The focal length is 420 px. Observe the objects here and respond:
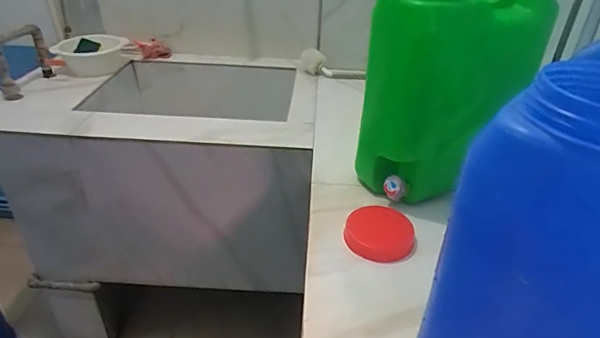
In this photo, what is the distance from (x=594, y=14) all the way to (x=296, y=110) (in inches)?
28.38

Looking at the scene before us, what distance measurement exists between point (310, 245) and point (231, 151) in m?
0.392

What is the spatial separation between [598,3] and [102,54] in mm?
1375

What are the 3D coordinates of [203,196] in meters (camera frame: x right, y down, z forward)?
(-0.250, 0.071, 1.104)

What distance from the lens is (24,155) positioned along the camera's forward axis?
1.103 m

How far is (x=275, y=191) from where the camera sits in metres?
1.109

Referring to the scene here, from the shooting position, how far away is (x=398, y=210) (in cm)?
84.4

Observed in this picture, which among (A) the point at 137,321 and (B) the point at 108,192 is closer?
(B) the point at 108,192

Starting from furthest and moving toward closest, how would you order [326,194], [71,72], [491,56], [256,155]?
1. [71,72]
2. [256,155]
3. [326,194]
4. [491,56]

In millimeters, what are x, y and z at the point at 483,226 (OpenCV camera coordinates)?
(148, 46, 343)

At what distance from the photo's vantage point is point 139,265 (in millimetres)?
1273

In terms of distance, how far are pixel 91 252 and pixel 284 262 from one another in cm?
57.5

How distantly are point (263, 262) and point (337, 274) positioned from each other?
0.605 metres

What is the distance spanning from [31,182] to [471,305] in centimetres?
116.3

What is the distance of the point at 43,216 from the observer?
119.3cm

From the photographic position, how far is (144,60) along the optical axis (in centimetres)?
152.0

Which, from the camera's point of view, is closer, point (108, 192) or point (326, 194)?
point (326, 194)

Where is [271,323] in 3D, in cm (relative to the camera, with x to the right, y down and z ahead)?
(-9.3, 49.8, 136.8)

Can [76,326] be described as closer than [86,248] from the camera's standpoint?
No

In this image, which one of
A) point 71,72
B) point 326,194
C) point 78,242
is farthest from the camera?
point 71,72

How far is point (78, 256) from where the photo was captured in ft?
4.176

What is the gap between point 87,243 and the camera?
4.067 ft

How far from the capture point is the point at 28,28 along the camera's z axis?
1.357m
